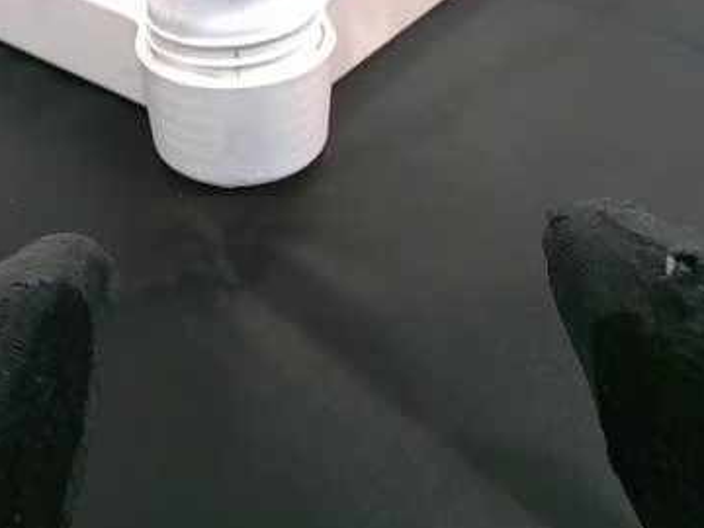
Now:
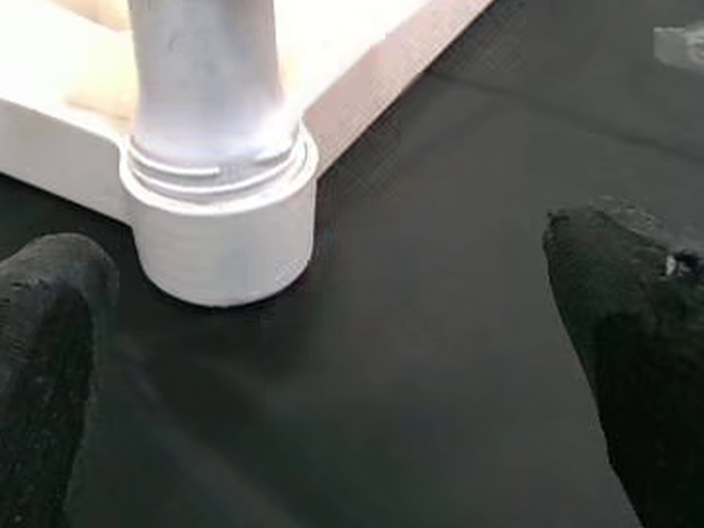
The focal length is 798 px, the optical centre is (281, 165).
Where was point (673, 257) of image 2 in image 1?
on the gripper
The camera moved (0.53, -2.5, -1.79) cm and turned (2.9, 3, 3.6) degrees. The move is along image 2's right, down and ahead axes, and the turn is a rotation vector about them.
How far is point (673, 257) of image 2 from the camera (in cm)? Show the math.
In image 1: it moves with the camera, so can't triangulate
Depth by eye ≈ 7.3 cm
